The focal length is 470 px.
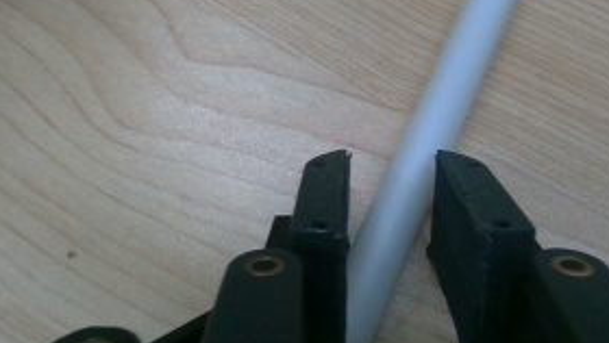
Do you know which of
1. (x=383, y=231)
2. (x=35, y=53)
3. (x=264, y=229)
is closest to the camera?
(x=383, y=231)

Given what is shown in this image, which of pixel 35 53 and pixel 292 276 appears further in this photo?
pixel 35 53

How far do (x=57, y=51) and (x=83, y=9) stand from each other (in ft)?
0.05

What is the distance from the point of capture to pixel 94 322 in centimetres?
11.4

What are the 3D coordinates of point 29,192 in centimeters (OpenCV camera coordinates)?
(-6.8, 0.5, 12.5)

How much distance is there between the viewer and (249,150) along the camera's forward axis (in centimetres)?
12.2

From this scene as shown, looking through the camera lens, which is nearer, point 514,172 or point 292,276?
point 292,276

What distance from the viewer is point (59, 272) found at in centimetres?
11.8

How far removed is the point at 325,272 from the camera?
7.1 cm

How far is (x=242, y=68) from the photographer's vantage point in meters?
0.13

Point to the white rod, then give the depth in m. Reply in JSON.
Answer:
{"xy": [457, 74], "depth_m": 0.115}

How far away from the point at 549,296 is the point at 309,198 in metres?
0.04

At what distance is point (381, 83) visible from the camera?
0.12 meters

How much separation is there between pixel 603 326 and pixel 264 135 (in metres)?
0.09

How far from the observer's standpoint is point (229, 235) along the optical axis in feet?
0.38

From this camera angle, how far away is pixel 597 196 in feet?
0.36

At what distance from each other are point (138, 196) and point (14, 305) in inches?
1.43

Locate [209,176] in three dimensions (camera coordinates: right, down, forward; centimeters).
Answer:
(-2.3, 0.1, 12.1)
